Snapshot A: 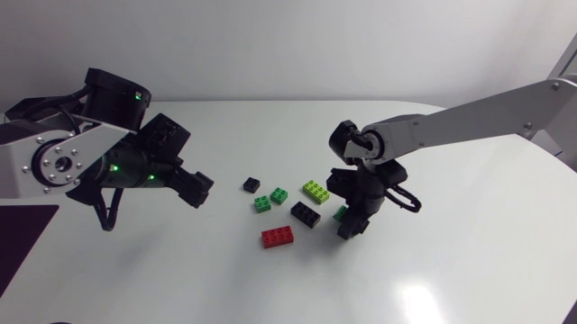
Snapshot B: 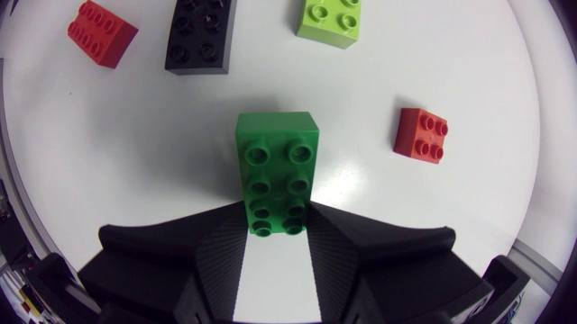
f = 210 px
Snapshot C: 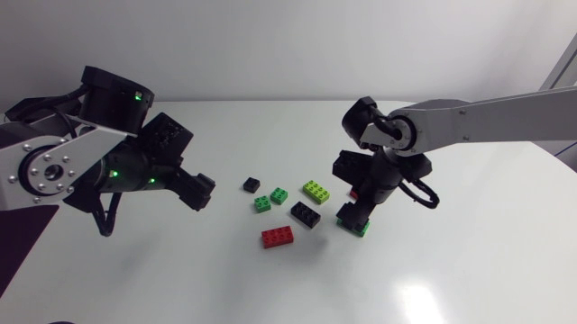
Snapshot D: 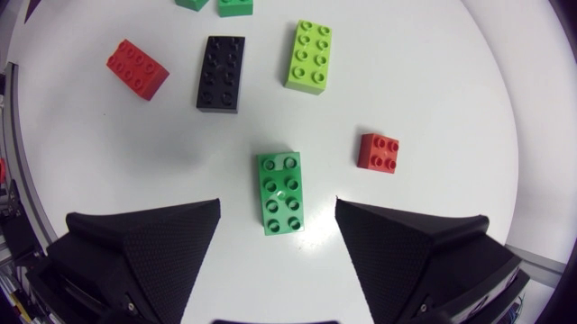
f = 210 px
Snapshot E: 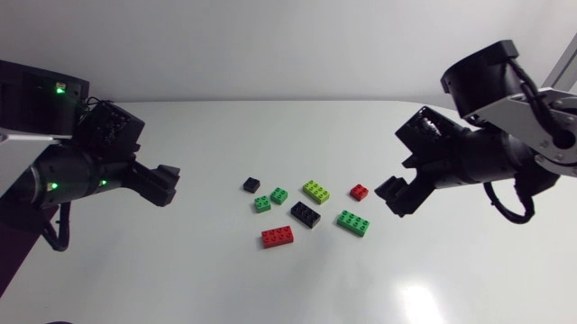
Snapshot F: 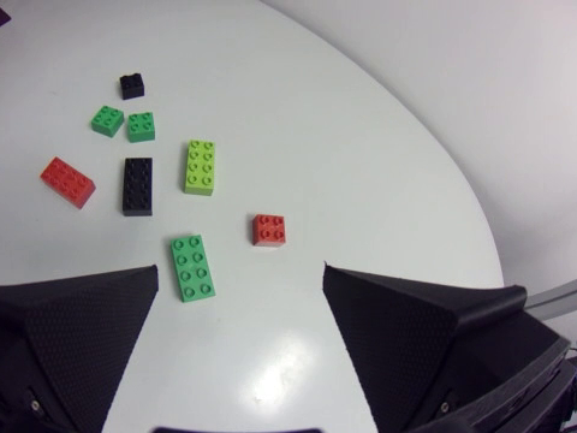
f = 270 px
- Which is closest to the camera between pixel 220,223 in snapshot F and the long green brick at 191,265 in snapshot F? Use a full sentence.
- Of pixel 220,223 in snapshot F and the long green brick at 191,265 in snapshot F, the lower depth value goes to the long green brick at 191,265 in snapshot F.
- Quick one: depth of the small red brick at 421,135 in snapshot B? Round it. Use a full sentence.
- The camera sees the small red brick at 421,135 in snapshot B at a depth of 11 centimetres.
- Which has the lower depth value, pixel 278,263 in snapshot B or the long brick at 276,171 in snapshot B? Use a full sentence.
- Weighing pixel 278,263 in snapshot B against the long brick at 276,171 in snapshot B for camera distance, the nearer is the long brick at 276,171 in snapshot B.
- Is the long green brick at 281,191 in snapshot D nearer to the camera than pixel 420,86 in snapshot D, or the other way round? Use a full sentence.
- The nearer to the camera, of pixel 420,86 in snapshot D and the long green brick at 281,191 in snapshot D, is the long green brick at 281,191 in snapshot D.
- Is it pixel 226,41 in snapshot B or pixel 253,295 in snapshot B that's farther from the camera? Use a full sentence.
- In terms of distance to the camera, between pixel 226,41 in snapshot B and pixel 253,295 in snapshot B the larger belongs to pixel 253,295 in snapshot B.
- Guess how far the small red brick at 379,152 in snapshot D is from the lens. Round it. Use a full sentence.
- In camera coordinates, the small red brick at 379,152 in snapshot D has a depth of 16 centimetres.
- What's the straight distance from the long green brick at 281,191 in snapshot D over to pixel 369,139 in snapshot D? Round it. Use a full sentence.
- The estimated distance from pixel 369,139 in snapshot D to the long green brick at 281,191 in snapshot D is 9 centimetres.
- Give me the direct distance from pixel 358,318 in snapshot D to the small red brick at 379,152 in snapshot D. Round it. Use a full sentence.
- Pixel 358,318 in snapshot D and the small red brick at 379,152 in snapshot D sit about 22 centimetres from each other.
